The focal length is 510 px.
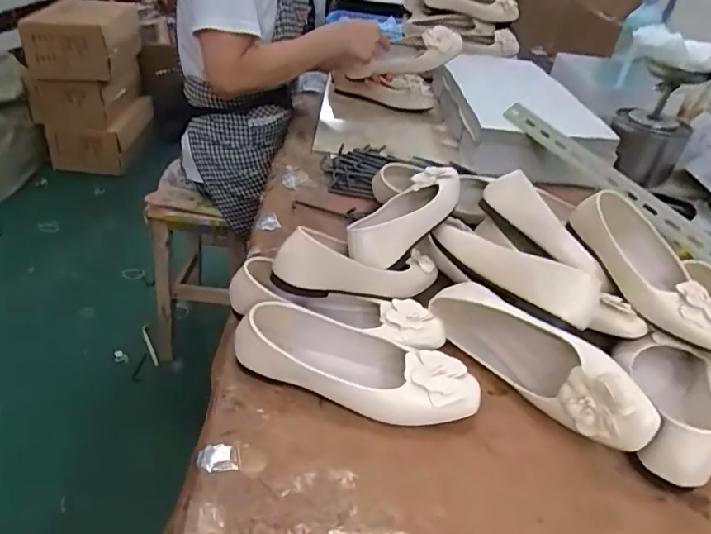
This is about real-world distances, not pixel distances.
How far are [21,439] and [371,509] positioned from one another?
4.395 feet

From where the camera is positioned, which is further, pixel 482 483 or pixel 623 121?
pixel 623 121

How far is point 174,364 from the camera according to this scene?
140.6cm

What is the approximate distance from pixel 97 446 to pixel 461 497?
4.101 feet

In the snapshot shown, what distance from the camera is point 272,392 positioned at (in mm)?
545

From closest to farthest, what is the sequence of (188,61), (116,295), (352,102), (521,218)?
(521,218) < (188,61) < (352,102) < (116,295)

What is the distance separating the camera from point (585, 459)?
0.530 meters

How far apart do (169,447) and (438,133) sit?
1.079m

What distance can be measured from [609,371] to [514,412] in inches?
4.22

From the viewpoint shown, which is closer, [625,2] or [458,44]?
[458,44]

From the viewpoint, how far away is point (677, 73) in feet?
3.063

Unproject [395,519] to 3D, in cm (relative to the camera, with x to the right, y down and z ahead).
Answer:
(3.4, 22.1, 45.4)

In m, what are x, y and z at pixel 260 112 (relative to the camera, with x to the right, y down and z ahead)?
(-0.201, -0.325, 1.074)

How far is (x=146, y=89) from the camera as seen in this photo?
7.539ft

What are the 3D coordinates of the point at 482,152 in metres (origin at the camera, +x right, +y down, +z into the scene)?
(0.235, -0.213, 0.982)

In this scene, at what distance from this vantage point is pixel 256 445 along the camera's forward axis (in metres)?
0.492

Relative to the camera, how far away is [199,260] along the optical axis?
1527 mm

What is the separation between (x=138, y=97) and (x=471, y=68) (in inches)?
63.50

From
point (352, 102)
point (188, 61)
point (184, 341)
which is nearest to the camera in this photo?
point (188, 61)

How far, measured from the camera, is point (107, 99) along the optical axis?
80.63 inches

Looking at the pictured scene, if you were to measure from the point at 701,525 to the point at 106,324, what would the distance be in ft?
4.871

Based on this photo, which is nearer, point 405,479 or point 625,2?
point 405,479

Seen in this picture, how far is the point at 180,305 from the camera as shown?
160.1cm
